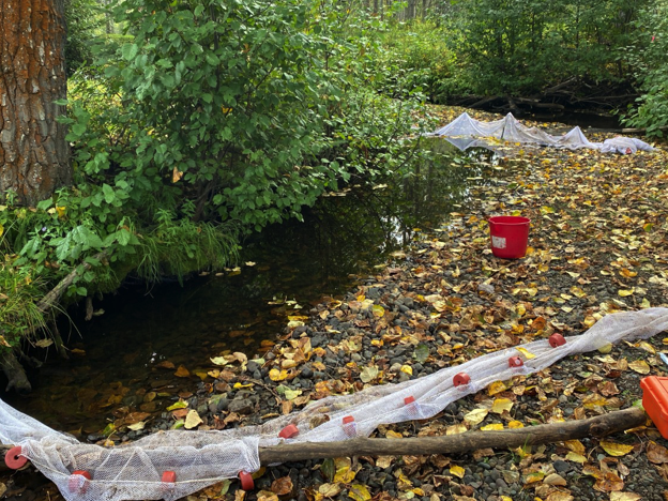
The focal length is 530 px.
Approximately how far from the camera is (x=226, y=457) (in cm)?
251

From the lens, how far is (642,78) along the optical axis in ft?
40.4

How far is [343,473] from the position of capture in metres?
2.59

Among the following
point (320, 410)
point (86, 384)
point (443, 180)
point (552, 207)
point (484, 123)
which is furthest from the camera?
point (484, 123)

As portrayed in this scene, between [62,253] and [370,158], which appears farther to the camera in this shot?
[370,158]

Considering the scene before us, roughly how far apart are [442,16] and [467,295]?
46.2 feet

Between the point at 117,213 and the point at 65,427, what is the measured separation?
6.13 ft

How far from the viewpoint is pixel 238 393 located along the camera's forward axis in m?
3.38

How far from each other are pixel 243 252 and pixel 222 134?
1.68m

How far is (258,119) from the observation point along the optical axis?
4.52 metres

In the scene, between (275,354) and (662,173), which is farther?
(662,173)

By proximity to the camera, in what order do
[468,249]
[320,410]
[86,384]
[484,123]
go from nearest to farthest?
[320,410] < [86,384] < [468,249] < [484,123]

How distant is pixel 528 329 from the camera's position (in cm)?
397

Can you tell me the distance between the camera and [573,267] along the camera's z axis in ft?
16.4

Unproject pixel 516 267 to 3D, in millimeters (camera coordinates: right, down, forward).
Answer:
(1679, 146, 5071)

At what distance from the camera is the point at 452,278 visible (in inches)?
192

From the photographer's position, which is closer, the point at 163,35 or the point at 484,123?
the point at 163,35

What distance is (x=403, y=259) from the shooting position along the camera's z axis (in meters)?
5.46

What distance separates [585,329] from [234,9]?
3.59 m

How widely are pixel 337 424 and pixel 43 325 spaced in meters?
2.25

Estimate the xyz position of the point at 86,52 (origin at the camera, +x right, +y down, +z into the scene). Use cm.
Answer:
(-303, -242, 614)

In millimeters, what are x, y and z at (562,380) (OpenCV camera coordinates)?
(1328, 756, 3260)

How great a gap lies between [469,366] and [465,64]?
586 inches
